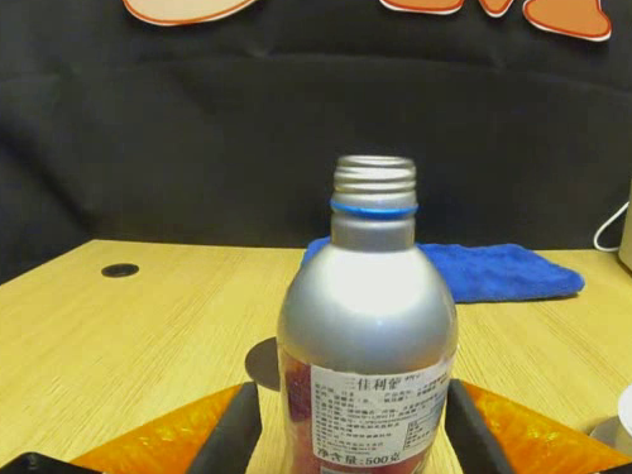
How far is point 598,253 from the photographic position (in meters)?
0.565

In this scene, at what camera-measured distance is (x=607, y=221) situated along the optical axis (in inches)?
22.05

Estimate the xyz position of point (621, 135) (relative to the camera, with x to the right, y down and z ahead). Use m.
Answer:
(0.499, -0.185, 0.506)

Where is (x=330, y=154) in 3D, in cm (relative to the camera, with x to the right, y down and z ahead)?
(1.9, -12.9, 54.8)

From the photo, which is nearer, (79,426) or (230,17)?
(79,426)

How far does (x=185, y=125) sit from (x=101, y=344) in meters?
0.367

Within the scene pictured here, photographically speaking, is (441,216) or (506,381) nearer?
(506,381)

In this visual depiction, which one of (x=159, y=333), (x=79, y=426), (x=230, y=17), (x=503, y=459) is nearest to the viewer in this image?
(x=503, y=459)

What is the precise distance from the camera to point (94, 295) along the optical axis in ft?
1.376

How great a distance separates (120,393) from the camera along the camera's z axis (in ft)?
0.840

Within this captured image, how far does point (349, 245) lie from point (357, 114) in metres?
0.450

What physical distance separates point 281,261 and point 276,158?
0.163m

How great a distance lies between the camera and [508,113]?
50.8 cm

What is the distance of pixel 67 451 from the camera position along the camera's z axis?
7.31 inches

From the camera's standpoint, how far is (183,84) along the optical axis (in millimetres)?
513

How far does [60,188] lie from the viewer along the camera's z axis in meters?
0.572

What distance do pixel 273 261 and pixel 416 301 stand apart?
0.441 meters

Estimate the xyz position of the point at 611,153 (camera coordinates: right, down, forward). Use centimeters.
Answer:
(48.2, -15.2, 52.2)

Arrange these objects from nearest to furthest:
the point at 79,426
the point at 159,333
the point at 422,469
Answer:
the point at 422,469, the point at 79,426, the point at 159,333

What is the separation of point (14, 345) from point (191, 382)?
0.638ft

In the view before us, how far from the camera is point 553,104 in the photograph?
1.629ft

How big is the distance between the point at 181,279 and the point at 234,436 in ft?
1.254

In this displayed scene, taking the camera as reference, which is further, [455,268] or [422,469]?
[455,268]
